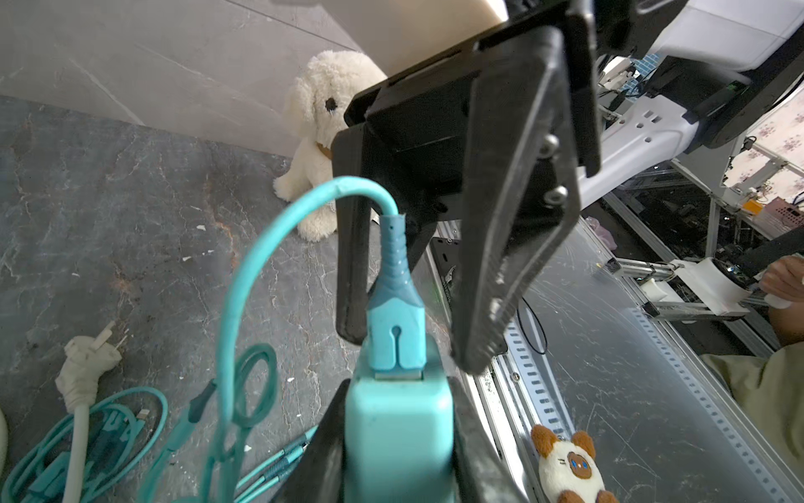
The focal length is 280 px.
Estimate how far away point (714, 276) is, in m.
0.700
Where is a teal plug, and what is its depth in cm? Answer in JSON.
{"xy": [395, 355], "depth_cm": 7.0}
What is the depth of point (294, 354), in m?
0.297
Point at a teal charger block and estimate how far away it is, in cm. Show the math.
Pixel: (398, 434)
Edges: (344, 419), (453, 418)
Size in the image = sqrt((453 - 344)**2 + (419 - 418)**2) = 109 px
Actual size ~ 2.5 cm
Depth = focal length * actual size / size in the image = 280 * 2.5 / 109 = 6.4 cm
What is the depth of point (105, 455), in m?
0.197
